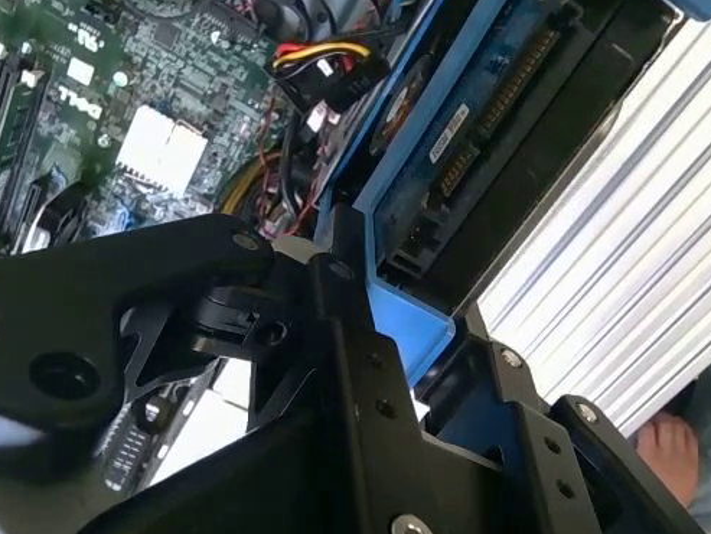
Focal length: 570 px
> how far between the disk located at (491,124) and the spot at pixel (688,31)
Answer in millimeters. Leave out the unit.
309
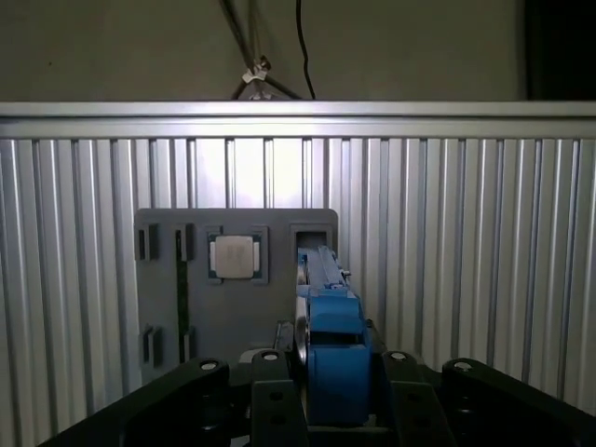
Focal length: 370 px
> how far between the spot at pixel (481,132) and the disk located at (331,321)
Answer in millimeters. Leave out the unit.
319
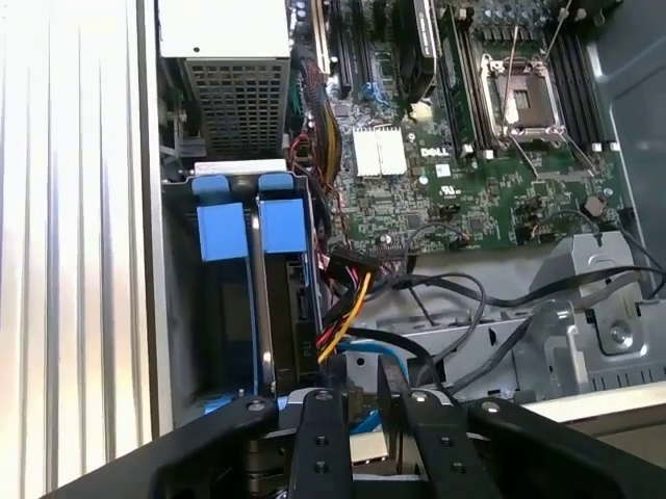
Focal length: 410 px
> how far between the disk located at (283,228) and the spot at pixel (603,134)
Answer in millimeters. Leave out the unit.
372
